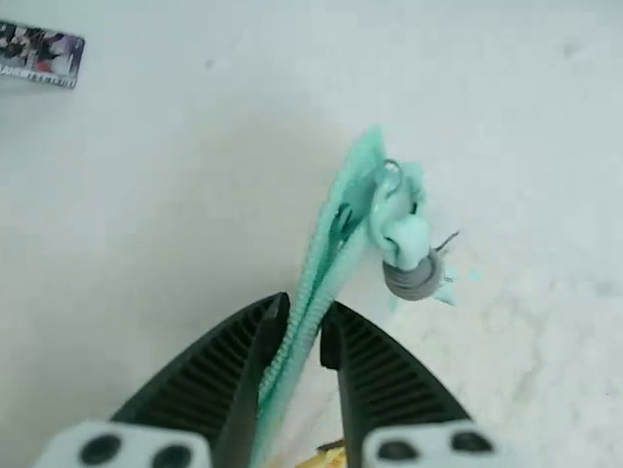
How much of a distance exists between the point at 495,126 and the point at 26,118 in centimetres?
38.2

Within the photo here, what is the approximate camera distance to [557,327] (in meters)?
0.29

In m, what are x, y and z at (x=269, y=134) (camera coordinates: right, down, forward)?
(-0.033, -0.078, 0.349)

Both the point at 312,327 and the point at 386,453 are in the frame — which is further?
the point at 312,327

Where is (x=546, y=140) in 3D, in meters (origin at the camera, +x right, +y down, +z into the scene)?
(0.164, -0.066, 0.310)

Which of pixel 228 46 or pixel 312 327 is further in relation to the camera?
pixel 228 46

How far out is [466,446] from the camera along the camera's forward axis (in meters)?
0.08

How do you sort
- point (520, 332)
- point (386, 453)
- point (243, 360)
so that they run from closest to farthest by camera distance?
1. point (386, 453)
2. point (243, 360)
3. point (520, 332)

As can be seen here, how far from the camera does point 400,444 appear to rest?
0.248ft

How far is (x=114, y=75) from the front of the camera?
37.8cm

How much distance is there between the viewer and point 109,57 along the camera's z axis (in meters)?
0.38

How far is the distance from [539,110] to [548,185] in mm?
55

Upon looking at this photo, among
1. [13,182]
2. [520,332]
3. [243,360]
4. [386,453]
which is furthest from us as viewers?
[13,182]

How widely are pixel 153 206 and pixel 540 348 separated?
0.30 m

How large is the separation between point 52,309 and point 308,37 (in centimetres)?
29.5

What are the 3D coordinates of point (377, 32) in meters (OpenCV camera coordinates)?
(0.051, -0.155, 0.343)

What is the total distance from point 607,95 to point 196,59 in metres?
0.31

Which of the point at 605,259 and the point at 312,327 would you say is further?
the point at 605,259

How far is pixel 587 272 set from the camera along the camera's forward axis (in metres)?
0.29

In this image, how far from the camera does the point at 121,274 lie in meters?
0.35

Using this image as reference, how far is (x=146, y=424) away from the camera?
0.08 meters

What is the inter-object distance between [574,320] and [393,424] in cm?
25.9

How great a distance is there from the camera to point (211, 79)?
0.36 m
